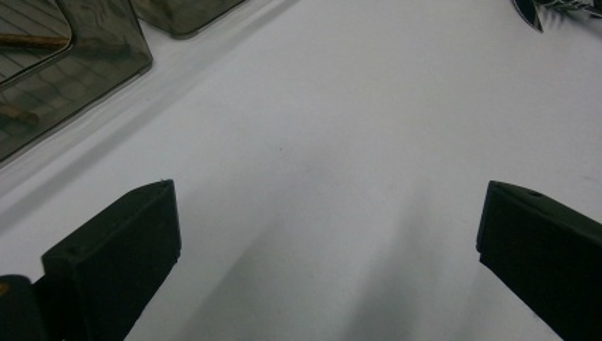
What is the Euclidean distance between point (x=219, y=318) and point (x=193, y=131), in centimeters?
Around 9.2 centimeters
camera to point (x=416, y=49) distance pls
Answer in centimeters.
Around 20.8 centimeters
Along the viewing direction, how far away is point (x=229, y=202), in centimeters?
Around 13.7 centimeters
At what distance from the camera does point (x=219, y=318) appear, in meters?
Around 0.110 meters
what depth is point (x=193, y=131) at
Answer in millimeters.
Around 158 millimeters
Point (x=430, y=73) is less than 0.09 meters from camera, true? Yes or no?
No
